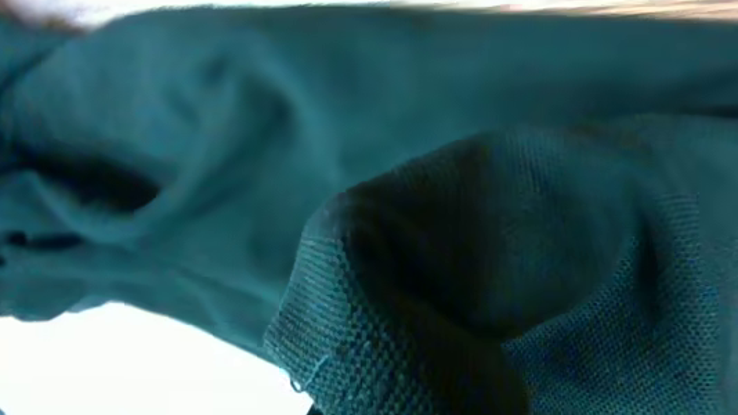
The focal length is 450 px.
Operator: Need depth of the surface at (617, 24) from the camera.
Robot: 10.5 cm.
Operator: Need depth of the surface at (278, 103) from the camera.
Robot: 15.6 cm.
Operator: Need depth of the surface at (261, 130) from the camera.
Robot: 16.5 cm.
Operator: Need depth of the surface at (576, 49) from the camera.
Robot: 11.0 cm.
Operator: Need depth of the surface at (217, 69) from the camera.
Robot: 15.9 cm.
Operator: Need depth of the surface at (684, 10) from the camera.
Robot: 9.9 cm.
